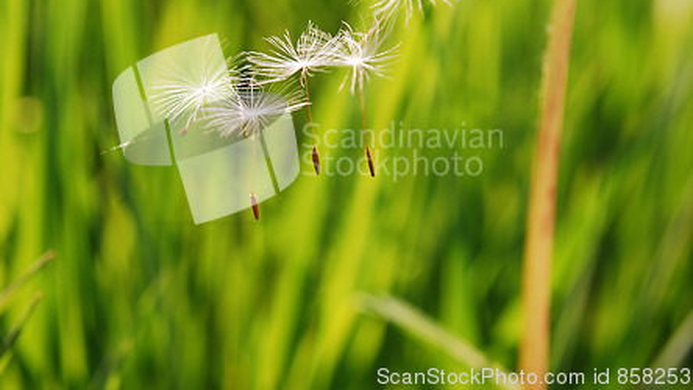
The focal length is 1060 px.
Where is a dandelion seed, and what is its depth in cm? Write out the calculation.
Position in the image: (364, 66)
Edges: (364, 35), (370, 175)
Span in the image = sqrt((370 - 364)**2 + (175 - 35)**2) = 140 px
Actual span ~ 1.6 cm
Depth = focal length * actual span / span in the image = 1060 * 1.6 / 140 = 12.1 cm
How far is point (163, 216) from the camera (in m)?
0.156
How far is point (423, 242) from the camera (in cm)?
16.5
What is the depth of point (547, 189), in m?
0.115
